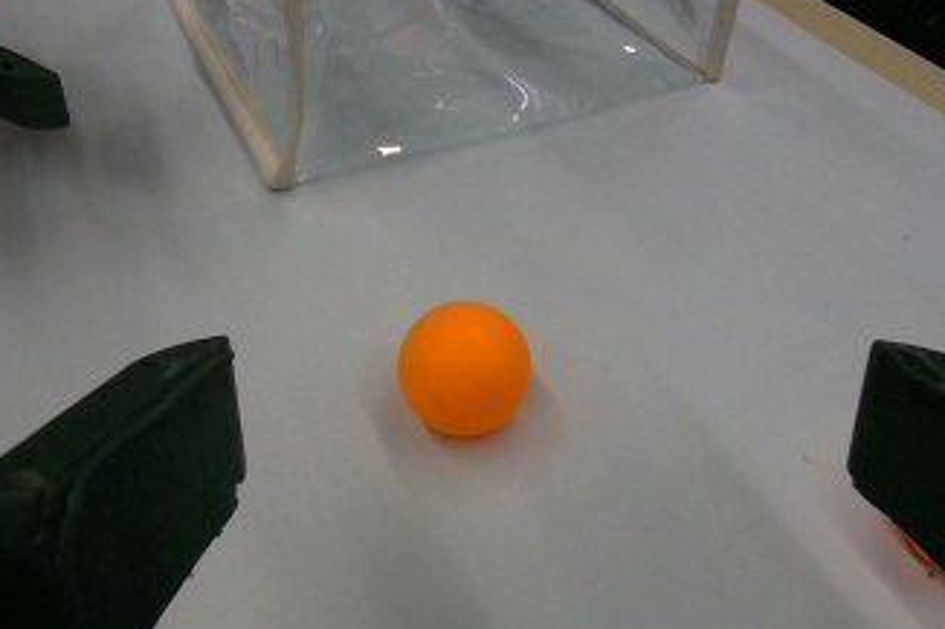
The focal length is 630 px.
Width of the orange ping-pong ball please.
A: 0.079 metres
B: 0.038 metres
B: 0.038 metres
